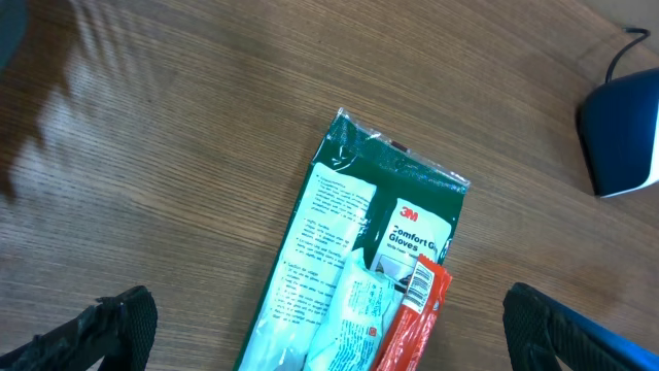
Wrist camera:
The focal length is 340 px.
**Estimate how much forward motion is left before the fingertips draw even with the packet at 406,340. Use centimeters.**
8.0 centimeters

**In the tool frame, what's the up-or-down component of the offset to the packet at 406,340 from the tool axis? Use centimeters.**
11.4 centimeters down

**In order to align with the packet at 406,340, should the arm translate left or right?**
right

